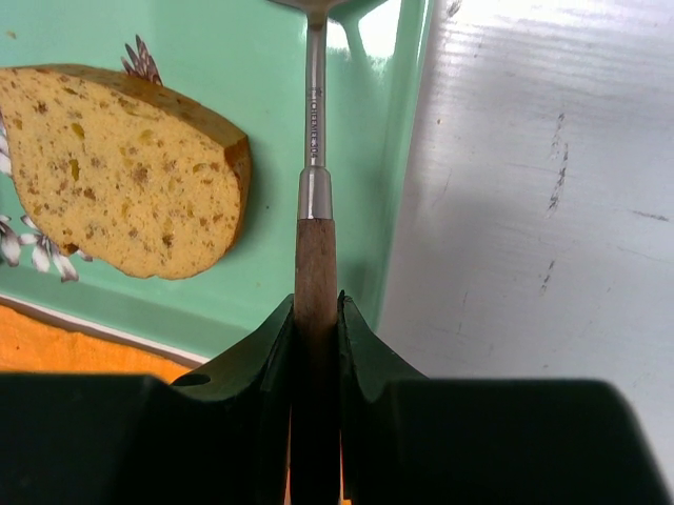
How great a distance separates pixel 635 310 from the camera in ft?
0.498

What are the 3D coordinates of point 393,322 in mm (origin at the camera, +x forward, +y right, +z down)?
(185, 25, 28)

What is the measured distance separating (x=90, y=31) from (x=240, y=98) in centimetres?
7.1

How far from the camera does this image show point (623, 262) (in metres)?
0.146

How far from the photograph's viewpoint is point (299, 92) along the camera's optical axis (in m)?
0.154

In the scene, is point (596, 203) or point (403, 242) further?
point (403, 242)

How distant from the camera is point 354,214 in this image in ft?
0.547

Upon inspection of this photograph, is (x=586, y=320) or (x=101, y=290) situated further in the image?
(x=101, y=290)

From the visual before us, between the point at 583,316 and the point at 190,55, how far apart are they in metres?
0.184

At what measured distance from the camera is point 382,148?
15.3 cm

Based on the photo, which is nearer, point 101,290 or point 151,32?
point 151,32

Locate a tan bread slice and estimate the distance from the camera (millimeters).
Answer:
[127, 169], 160 millimeters

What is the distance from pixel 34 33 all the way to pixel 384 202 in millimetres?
167

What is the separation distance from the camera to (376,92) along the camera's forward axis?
0.476 ft

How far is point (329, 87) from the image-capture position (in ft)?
0.492

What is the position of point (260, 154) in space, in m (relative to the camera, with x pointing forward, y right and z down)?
(0.168, -0.031, -0.043)

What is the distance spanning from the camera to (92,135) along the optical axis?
0.158 metres

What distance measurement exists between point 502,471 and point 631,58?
142 mm
